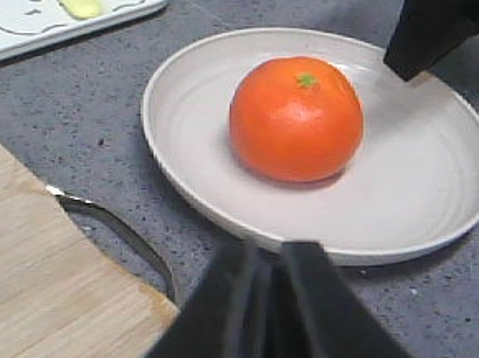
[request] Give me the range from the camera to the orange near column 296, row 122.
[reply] 41.1 centimeters
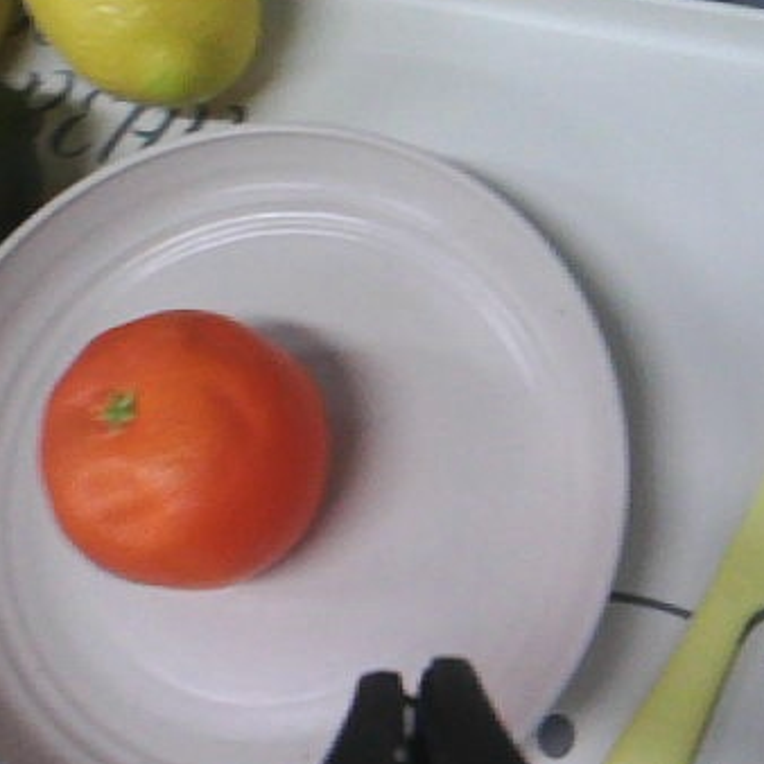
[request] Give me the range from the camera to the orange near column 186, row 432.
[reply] 25.0 centimeters
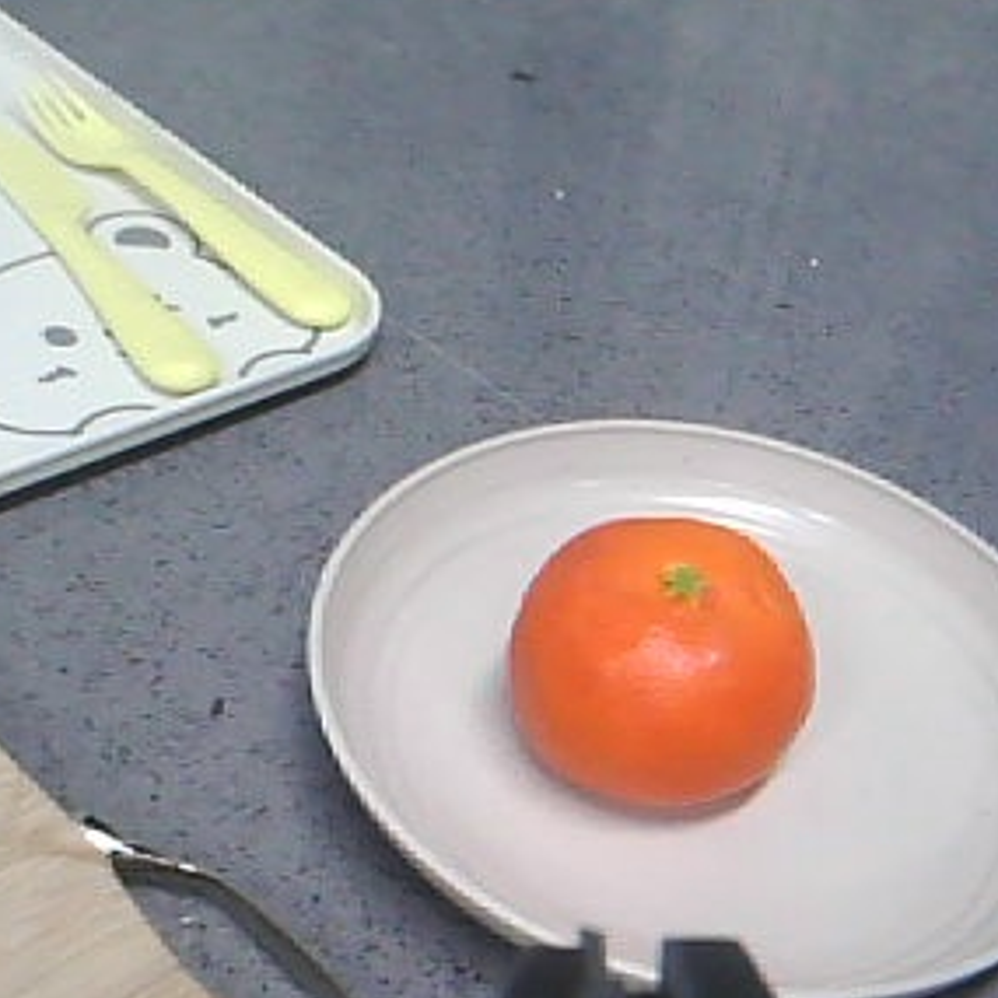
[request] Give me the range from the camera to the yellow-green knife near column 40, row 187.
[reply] 55.6 centimeters
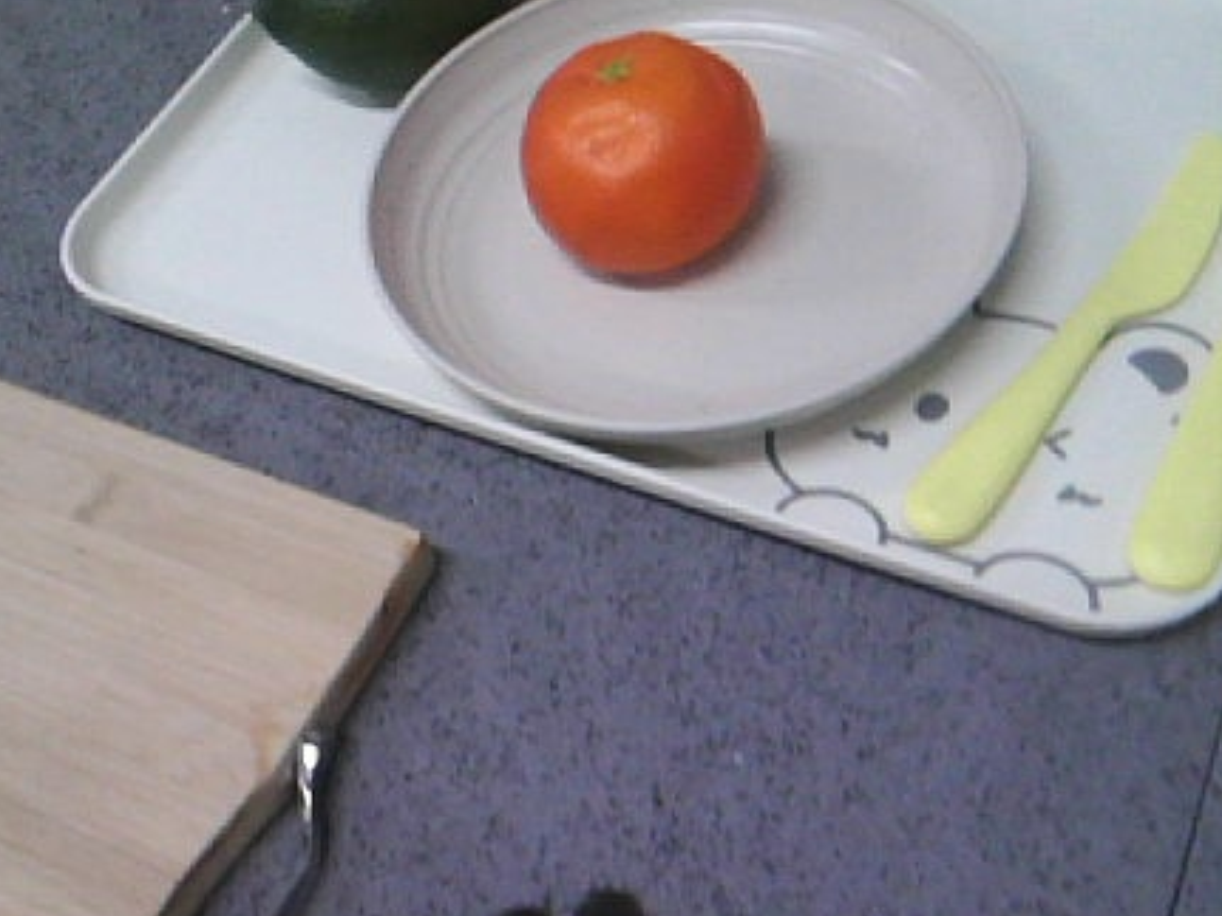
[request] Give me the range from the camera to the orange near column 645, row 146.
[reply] 38.6 centimeters
